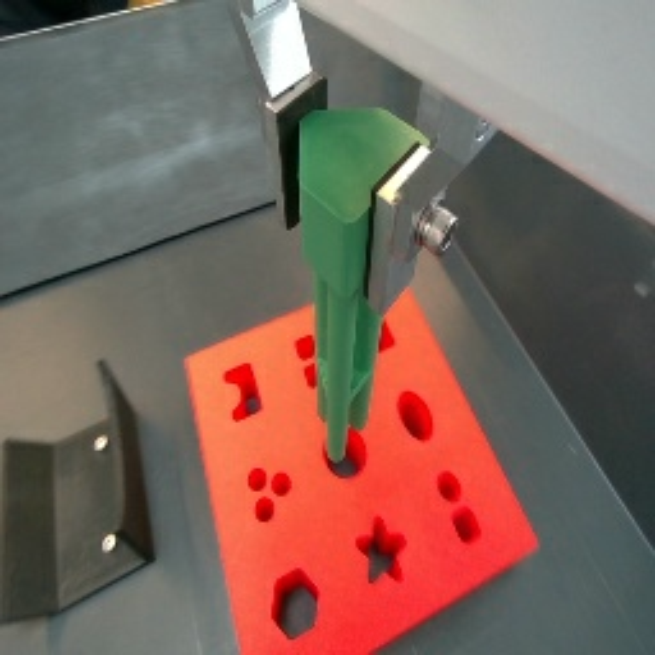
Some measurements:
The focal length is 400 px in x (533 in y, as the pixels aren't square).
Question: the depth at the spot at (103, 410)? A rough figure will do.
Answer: It's 41 centimetres away.

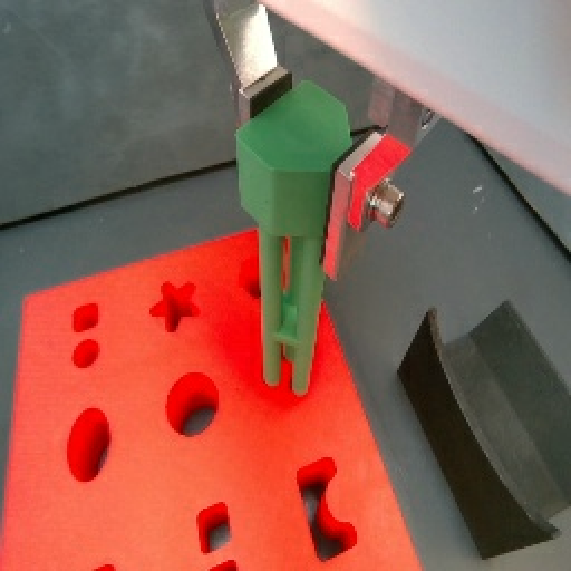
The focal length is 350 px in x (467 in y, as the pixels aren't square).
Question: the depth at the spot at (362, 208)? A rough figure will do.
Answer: It's 11 centimetres away.

